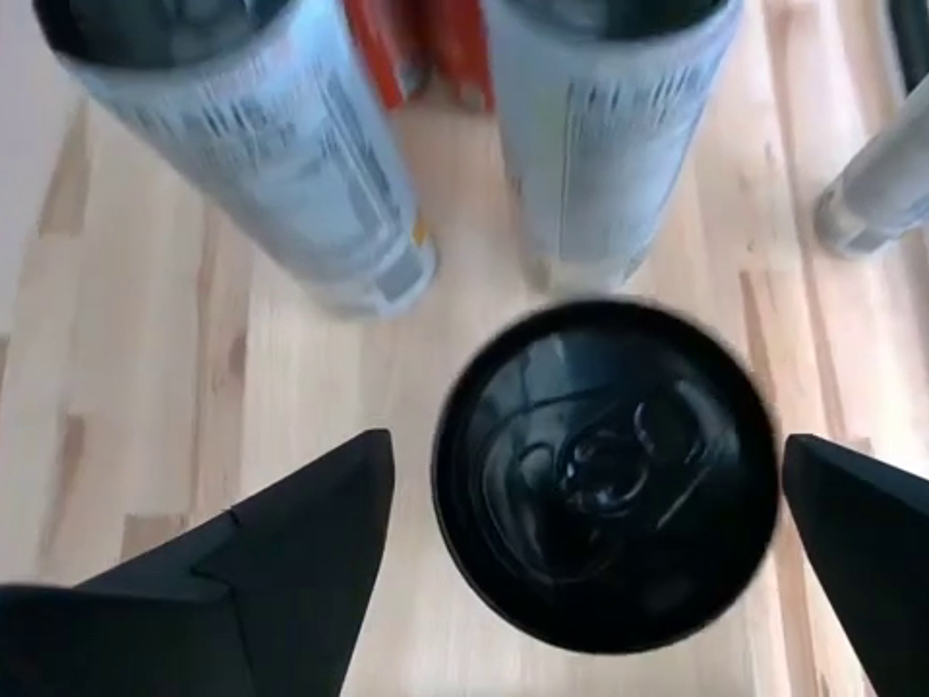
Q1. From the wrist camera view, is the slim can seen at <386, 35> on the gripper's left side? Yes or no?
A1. Yes.

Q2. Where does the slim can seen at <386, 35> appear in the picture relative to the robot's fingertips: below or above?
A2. Above.

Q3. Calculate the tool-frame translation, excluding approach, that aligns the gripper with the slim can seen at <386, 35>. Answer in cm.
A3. Left 7.3 cm / up 8.4 cm.

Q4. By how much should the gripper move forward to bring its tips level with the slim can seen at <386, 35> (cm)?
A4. 17.3 cm.

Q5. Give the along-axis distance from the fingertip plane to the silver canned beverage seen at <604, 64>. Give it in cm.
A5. 3.6 cm.

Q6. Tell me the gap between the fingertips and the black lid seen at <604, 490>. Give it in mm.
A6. 9 mm.

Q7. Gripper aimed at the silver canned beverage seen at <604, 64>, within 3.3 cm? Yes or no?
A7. No.

